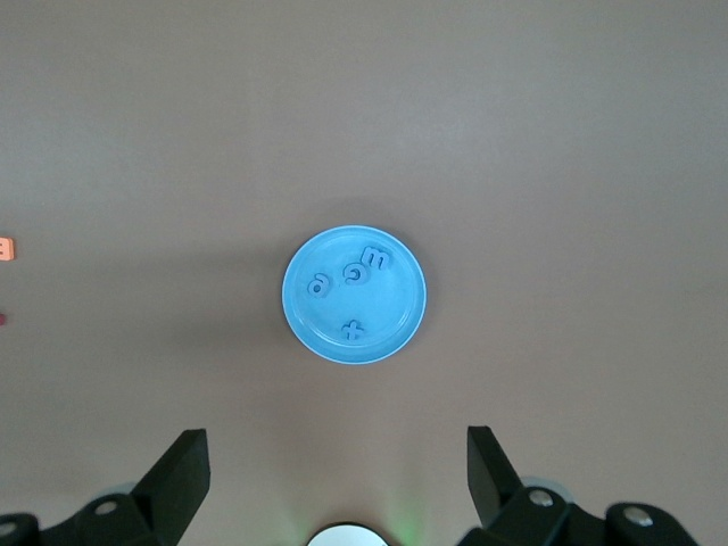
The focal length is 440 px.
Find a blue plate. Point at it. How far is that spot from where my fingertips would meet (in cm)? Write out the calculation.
Where the fingertips would meet: pixel (337, 435), depth ~ 16.4 cm
Blue plate: pixel (355, 292), depth ~ 62.6 cm
Forward = object depth - fingertip depth = 62.6 - 16.4 = 46.2 cm
Right of the fingertips ~ -0.5 cm
Down from the fingertips ~ -3.4 cm
Straight-line distance = sqrt(forward**2 + right**2 + down**2) = sqrt(46.2**2 + (-0.5)**2 + (-3.4)**2) = 46.3 cm
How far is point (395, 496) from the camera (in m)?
0.696
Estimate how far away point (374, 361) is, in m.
0.621
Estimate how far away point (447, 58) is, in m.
0.563
